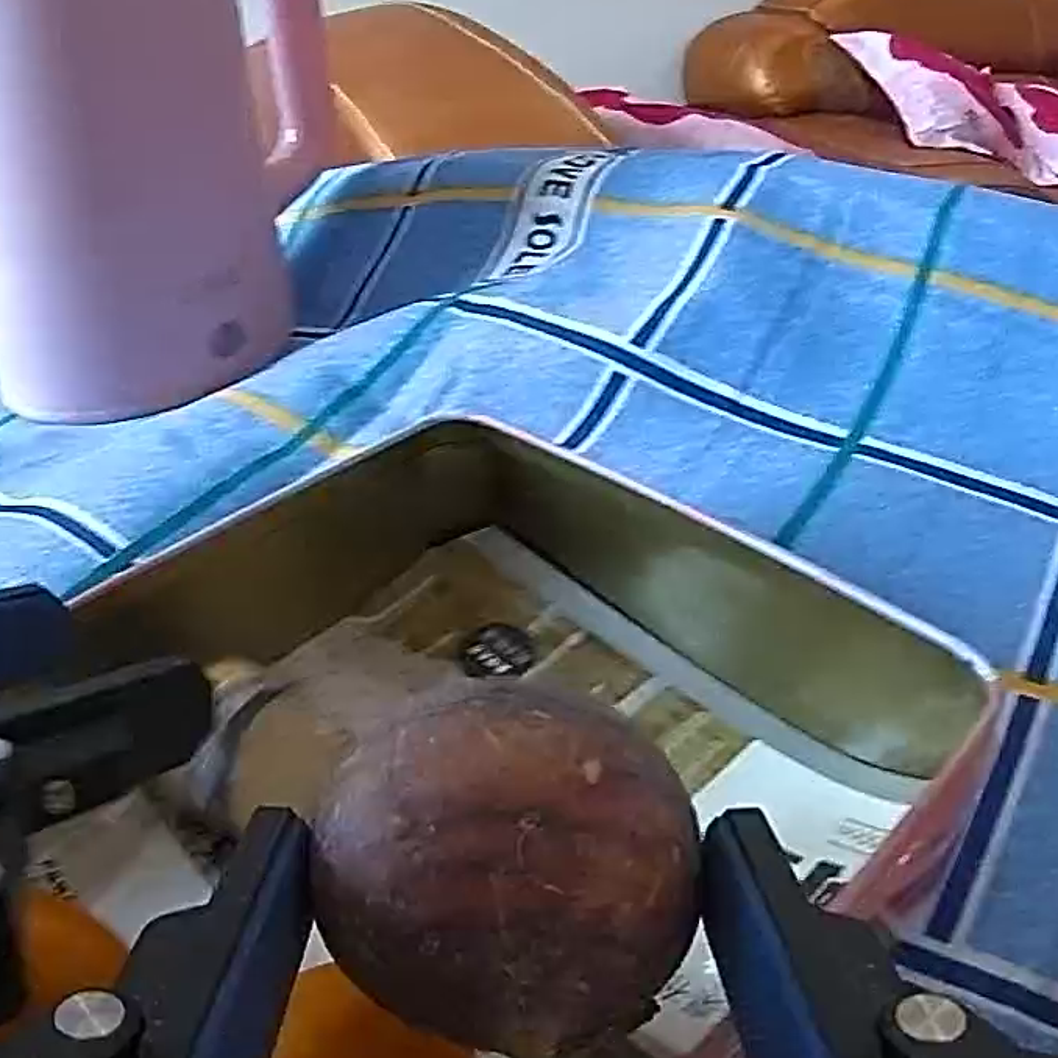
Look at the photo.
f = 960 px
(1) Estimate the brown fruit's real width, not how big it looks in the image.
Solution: 0.046m.
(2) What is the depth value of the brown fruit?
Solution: 0.099m.
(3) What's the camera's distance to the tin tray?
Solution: 0.193m.
